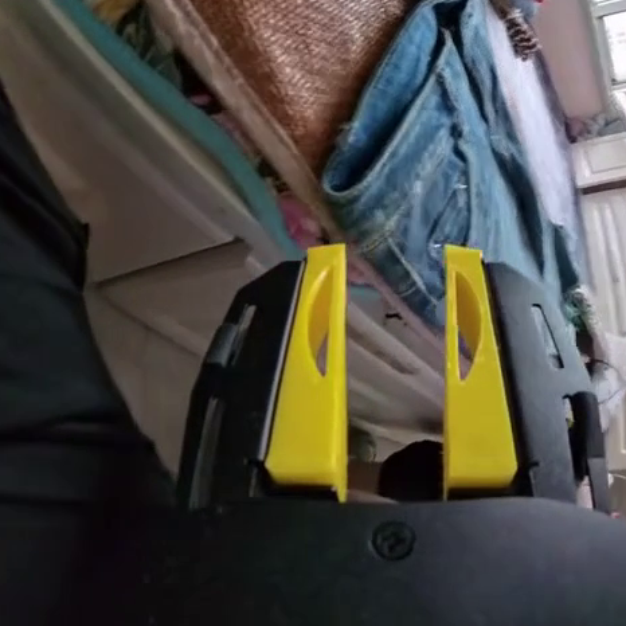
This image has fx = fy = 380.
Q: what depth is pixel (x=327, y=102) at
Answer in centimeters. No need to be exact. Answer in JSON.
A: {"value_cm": 33}
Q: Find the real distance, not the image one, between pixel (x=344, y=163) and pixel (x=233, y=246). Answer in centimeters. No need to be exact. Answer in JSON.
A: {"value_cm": 29}
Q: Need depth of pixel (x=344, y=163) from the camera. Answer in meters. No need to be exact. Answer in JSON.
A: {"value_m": 0.34}
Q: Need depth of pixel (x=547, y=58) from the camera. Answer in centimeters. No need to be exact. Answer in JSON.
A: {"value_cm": 263}
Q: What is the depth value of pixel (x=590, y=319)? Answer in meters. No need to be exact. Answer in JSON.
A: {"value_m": 1.67}
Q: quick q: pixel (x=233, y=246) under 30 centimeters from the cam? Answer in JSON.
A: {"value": false}
